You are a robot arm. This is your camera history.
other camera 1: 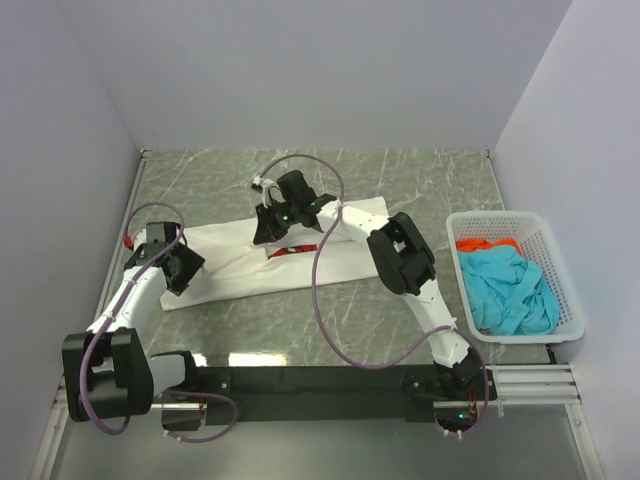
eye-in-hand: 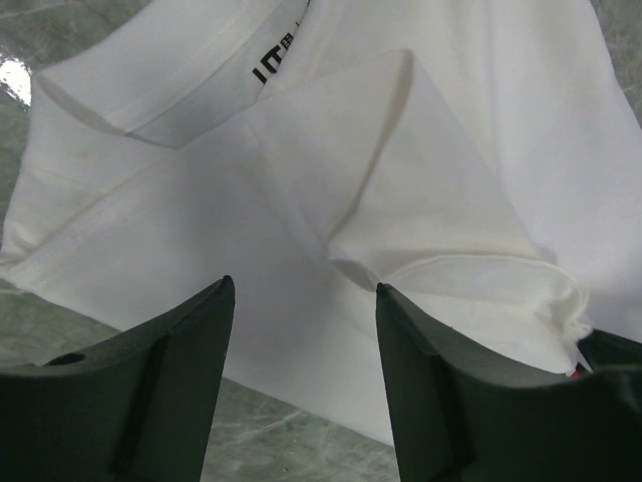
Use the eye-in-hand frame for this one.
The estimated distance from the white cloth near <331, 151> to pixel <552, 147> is 12.4 centimeters.
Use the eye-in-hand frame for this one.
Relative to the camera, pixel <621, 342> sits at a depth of 21.0 centimeters.
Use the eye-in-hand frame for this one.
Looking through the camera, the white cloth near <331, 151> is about 17.6 centimeters away.
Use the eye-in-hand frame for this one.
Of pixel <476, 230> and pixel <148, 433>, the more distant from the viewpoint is pixel <476, 230>.
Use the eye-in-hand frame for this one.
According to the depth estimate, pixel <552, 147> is 20.9 centimeters from the camera.
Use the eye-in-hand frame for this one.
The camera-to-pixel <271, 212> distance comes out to 17.9 centimeters.
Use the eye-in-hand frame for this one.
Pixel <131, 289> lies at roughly 17.0 centimeters from the camera.
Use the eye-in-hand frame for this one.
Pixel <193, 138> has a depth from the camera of 15.7 centimeters.
